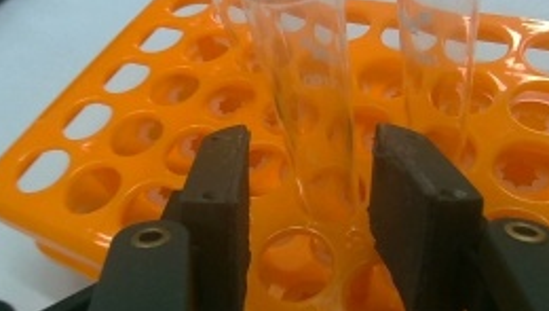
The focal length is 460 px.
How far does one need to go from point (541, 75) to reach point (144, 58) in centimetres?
13.2

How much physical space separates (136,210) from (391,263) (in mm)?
75

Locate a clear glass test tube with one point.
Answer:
[296,75]

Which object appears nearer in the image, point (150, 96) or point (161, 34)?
point (150, 96)

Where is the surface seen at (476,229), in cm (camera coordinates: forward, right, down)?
(7.2, 3.2, 1.2)

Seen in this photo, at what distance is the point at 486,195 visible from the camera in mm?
111

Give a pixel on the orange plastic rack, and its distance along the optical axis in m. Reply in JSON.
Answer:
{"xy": [96, 170], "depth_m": 0.141}

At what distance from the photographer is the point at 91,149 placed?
5.76 inches

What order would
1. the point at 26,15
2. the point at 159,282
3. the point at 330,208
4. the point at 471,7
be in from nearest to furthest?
the point at 159,282, the point at 471,7, the point at 330,208, the point at 26,15

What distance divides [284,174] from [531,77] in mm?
77

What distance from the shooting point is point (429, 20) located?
0.088m

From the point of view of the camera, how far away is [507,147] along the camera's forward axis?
0.387 feet

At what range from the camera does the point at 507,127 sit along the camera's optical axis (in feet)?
0.400

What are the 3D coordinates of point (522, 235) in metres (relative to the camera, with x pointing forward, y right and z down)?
(0.068, 0.037, 0.012)

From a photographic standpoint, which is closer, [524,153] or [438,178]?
[438,178]

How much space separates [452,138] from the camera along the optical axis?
117mm

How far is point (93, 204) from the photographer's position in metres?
0.137

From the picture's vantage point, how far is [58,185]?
5.46 inches

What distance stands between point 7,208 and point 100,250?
0.039 meters
